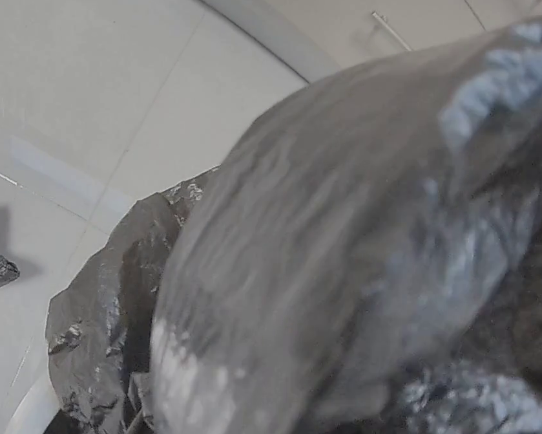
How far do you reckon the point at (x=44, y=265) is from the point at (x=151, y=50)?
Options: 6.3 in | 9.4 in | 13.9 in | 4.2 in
13.9 in
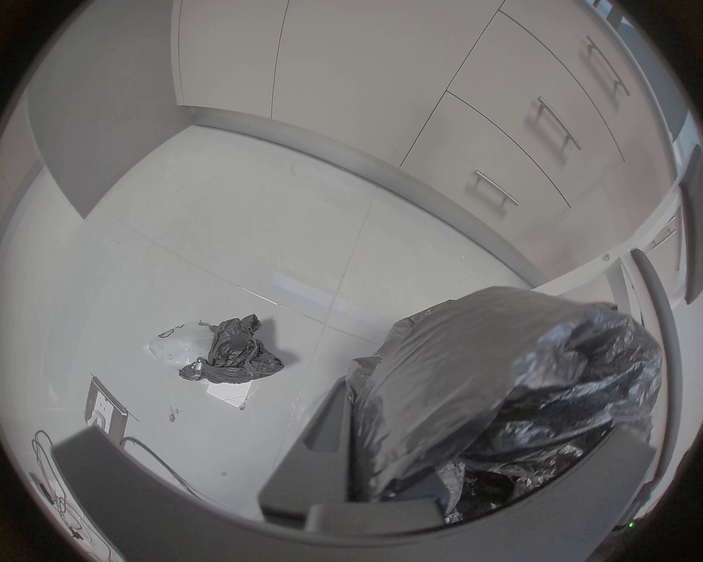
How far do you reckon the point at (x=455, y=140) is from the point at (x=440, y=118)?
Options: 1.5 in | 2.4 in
2.4 in
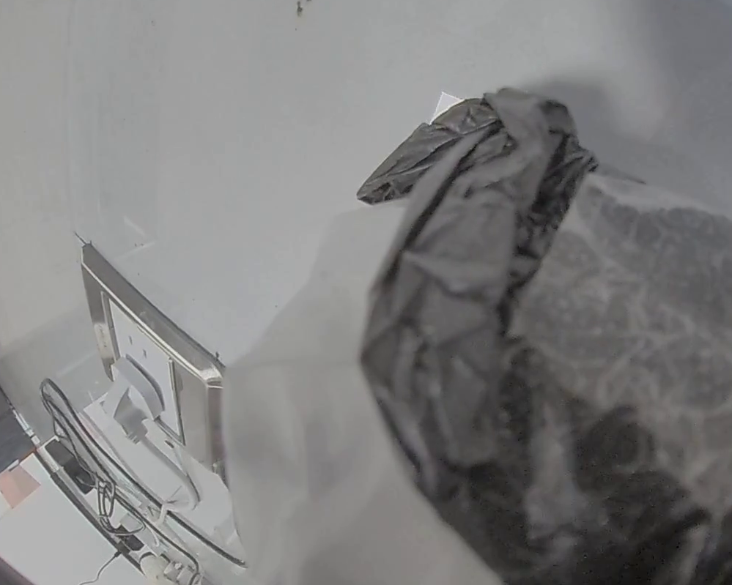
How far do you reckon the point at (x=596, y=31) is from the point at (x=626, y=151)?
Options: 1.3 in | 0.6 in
1.3 in
